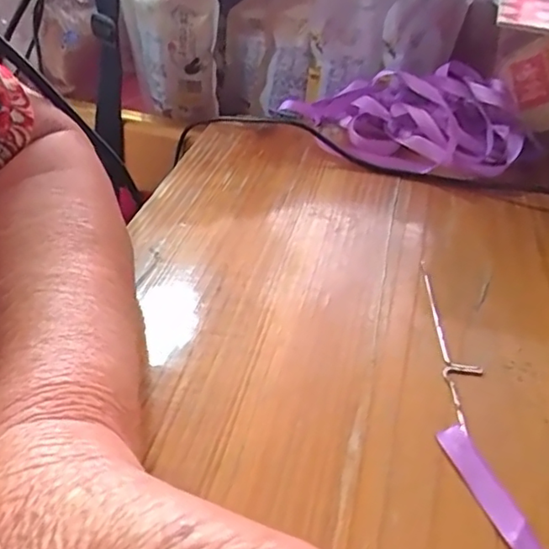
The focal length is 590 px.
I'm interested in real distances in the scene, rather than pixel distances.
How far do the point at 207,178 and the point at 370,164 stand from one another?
0.107 meters

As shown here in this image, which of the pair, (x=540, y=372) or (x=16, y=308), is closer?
(x=16, y=308)

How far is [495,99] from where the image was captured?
419mm

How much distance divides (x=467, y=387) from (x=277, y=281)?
0.098 m

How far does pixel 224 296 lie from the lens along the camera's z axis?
0.276 metres

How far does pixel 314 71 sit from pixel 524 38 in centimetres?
16.2

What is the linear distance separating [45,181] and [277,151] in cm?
19.6

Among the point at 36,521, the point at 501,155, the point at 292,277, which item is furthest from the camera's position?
the point at 501,155

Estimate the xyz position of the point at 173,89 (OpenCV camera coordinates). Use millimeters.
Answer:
(-88, -161, 515)

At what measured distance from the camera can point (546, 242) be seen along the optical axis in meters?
0.338

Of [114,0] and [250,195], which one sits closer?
[250,195]

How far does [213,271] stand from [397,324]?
0.092 meters

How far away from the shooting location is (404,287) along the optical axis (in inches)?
11.35

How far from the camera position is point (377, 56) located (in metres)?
0.471

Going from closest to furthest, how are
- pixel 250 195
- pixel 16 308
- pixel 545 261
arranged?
1. pixel 16 308
2. pixel 545 261
3. pixel 250 195

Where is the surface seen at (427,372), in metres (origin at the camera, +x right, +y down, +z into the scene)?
(0.063, 0.040, 0.244)

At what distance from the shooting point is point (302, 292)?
28.0cm

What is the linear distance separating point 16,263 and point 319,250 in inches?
6.32

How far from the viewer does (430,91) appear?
15.36 inches

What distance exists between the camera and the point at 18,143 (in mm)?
242

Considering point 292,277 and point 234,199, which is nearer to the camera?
point 292,277

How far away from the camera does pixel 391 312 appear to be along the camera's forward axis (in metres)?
0.274

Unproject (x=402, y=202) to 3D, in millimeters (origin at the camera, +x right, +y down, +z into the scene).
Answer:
(76, -43, 354)
